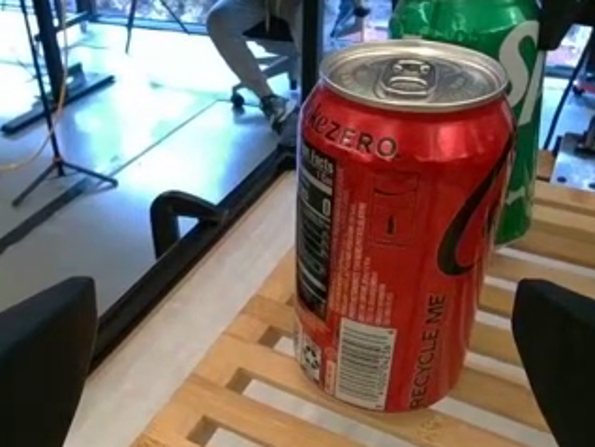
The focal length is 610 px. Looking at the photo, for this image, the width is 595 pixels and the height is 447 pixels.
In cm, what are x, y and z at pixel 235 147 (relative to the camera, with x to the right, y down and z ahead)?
(-28.5, -34.0, 270.1)

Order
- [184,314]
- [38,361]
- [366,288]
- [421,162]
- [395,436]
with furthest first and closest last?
[184,314] → [395,436] → [366,288] → [421,162] → [38,361]

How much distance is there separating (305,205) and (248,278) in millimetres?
354

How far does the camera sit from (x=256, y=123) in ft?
9.574

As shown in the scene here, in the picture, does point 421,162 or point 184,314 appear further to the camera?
point 184,314

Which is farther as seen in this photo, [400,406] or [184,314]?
[184,314]

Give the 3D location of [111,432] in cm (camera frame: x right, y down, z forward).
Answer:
(-12.7, 14.3, 40.5)

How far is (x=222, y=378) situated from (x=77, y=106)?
120.41 inches

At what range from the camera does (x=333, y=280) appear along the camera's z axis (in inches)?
7.89

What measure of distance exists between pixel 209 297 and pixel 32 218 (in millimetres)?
1871

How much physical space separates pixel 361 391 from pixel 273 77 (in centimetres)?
303.9

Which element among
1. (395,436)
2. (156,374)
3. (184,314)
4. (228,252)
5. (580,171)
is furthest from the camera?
(580,171)

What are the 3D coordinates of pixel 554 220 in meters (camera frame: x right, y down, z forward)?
(0.135, -0.002, 0.338)

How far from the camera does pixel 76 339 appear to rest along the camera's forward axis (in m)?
0.095

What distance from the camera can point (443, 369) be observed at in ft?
0.739

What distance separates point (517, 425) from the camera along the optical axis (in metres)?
0.230

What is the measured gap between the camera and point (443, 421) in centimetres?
22.9

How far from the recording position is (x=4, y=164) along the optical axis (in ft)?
8.179

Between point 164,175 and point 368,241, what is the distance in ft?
7.701

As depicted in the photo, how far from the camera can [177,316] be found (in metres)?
0.499

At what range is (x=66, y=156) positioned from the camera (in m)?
2.554

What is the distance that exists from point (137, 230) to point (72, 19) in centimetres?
208.7

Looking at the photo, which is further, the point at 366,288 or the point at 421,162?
the point at 366,288
